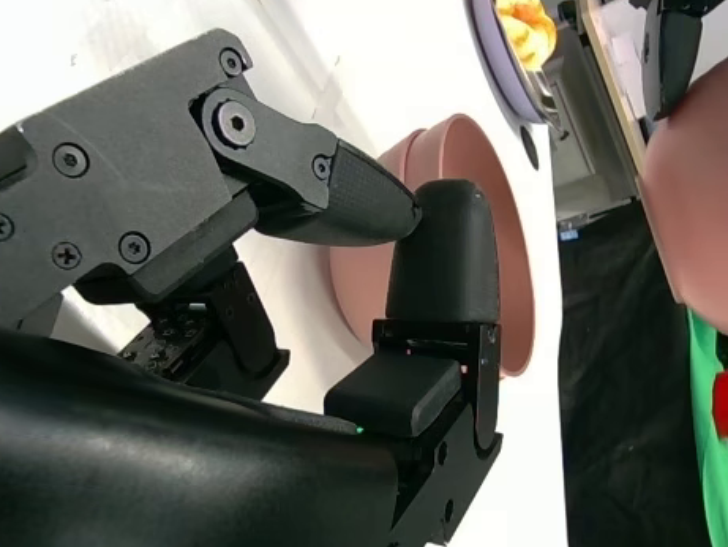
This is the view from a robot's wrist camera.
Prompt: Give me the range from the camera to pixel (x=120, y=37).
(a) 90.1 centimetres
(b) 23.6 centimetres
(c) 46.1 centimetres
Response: b

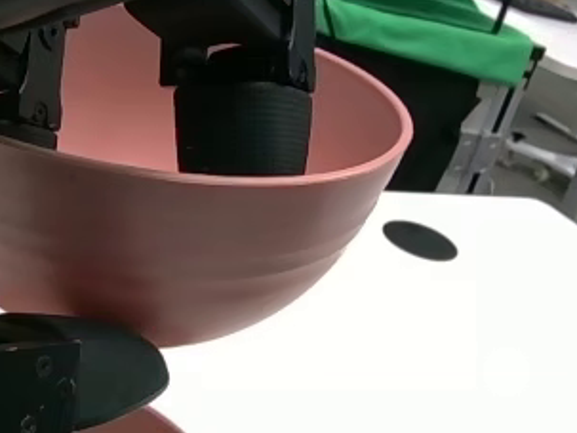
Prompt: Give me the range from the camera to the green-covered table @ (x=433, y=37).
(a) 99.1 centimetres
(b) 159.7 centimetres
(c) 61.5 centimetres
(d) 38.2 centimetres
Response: a

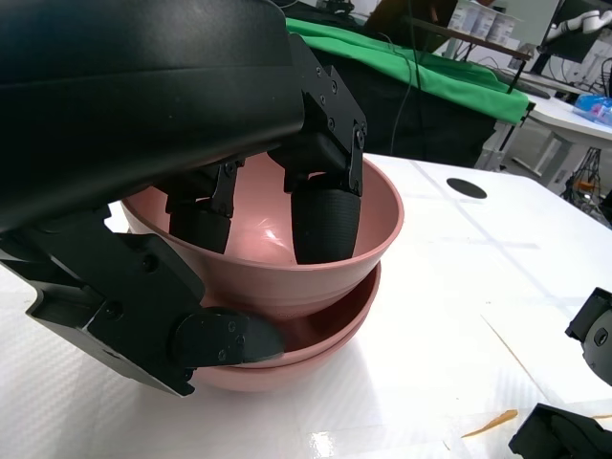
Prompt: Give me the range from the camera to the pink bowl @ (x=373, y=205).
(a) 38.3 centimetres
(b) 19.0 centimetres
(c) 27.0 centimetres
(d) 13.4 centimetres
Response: b

